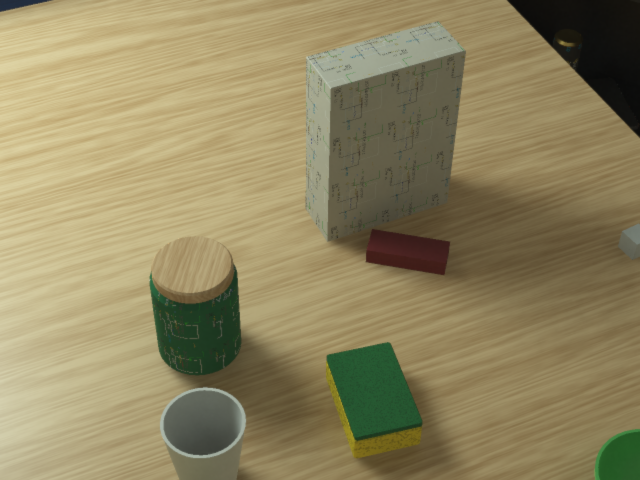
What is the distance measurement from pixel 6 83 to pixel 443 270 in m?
0.65

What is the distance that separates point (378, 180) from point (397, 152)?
40 mm

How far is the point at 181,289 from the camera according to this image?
1098 millimetres

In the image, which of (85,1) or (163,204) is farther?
(85,1)

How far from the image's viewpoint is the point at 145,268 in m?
1.29

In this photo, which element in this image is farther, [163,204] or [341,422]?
[163,204]

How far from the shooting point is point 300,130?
1.46 m

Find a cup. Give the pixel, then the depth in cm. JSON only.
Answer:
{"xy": [204, 434], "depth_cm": 109.7}

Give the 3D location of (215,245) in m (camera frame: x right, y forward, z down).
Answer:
(-0.104, 1.140, 0.005)

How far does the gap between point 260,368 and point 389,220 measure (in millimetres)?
262

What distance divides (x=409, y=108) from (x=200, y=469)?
45.2 centimetres

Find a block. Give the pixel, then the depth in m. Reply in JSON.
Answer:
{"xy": [631, 241], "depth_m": 1.296}

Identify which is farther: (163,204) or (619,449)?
(163,204)

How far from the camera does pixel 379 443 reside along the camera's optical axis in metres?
1.10

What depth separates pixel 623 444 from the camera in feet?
3.59

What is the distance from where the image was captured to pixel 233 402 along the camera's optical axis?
105.5 centimetres

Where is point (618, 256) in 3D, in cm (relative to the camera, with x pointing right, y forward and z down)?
(34.2, 131.1, 1.9)

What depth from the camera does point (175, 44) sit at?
1.59 metres

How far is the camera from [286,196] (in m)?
1.38
